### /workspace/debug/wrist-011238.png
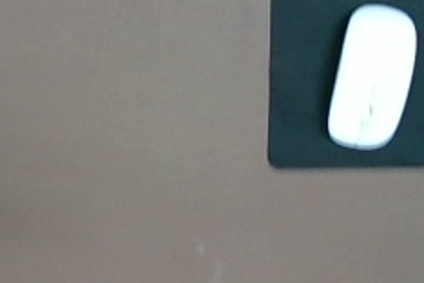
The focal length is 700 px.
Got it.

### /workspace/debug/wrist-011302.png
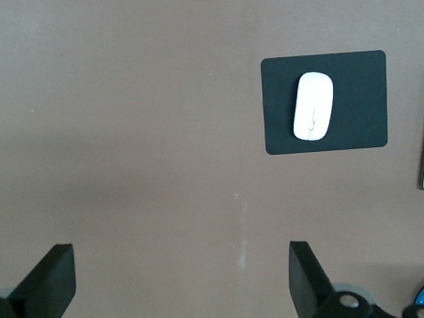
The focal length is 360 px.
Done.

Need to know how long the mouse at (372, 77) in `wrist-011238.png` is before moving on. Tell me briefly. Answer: The real-world length of the mouse at (372, 77) in `wrist-011238.png` comes to approximately 11.7cm.
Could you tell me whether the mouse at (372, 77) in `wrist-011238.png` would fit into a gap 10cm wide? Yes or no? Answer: Yes.
